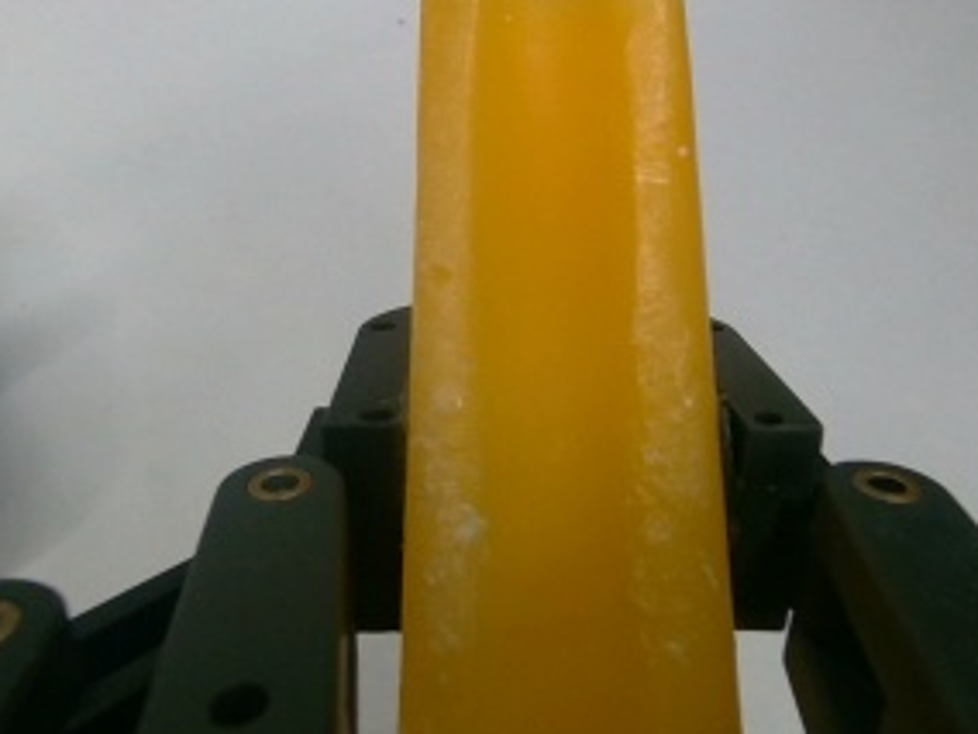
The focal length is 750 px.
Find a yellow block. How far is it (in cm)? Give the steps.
Location: (566, 618)
Edge pixels: (411, 385), (711, 385)
Size in pixels = 711 - 411 = 300 px
True size ≈ 3.1 cm
Depth = focal length * true size / size in pixels = 750 * 3.1 / 300 = 7.8 cm
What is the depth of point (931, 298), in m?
0.270
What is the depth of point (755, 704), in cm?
20.9
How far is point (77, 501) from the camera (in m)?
0.199
